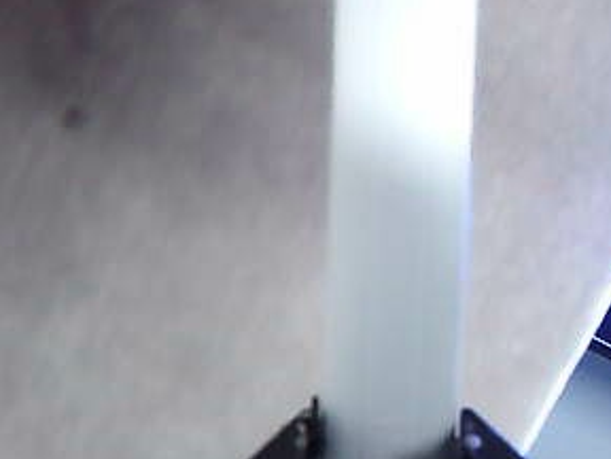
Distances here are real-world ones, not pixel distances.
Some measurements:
Euclidean distance the spot at <374, 381> to the spot at <28, 75> ... 18.2 centimeters
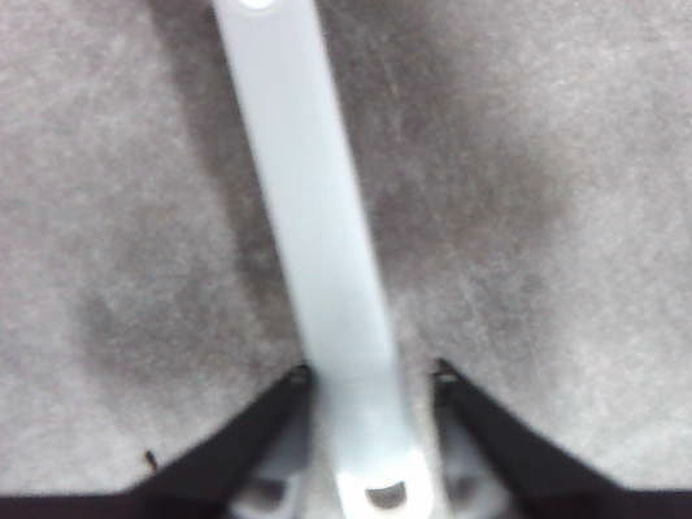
Euclidean distance the spot at <229, 104> to the spot at <605, 397> ... 11.1 centimeters
